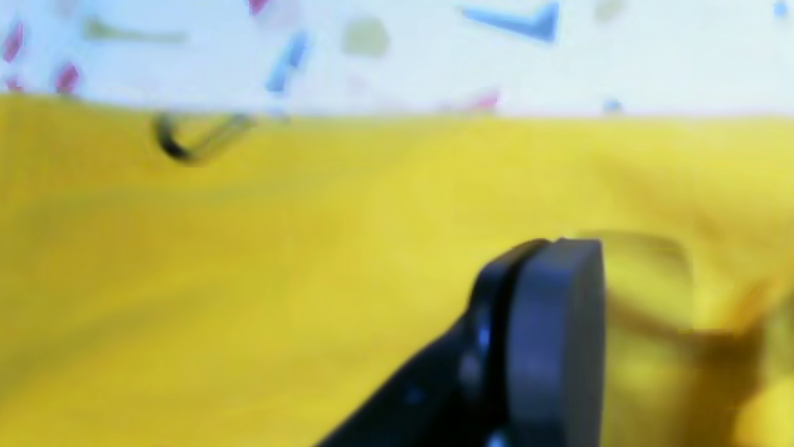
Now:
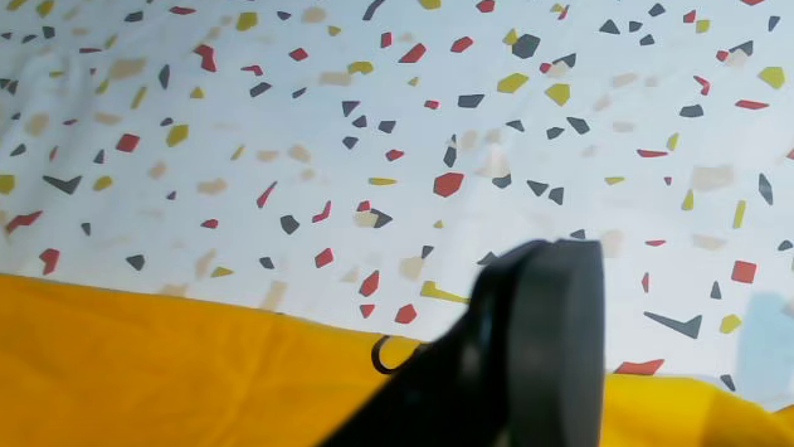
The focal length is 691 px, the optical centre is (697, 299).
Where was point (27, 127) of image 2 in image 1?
out of view
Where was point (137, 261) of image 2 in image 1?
out of view
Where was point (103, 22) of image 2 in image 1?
out of view
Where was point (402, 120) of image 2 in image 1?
out of view
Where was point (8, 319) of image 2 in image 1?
out of view
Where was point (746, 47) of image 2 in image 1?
out of view
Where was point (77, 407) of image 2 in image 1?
out of view
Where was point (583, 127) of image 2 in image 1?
out of view
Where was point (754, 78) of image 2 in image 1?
out of view
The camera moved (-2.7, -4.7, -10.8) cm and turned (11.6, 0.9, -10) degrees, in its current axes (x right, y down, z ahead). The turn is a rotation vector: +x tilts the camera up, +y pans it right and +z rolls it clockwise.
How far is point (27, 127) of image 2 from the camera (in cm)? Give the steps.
Same point in image 1: out of view, so can't triangulate
Estimated depth ≈ 34.9 cm
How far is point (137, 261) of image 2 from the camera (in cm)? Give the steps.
Same point in image 1: out of view, so can't triangulate
Estimated depth ≈ 31.5 cm
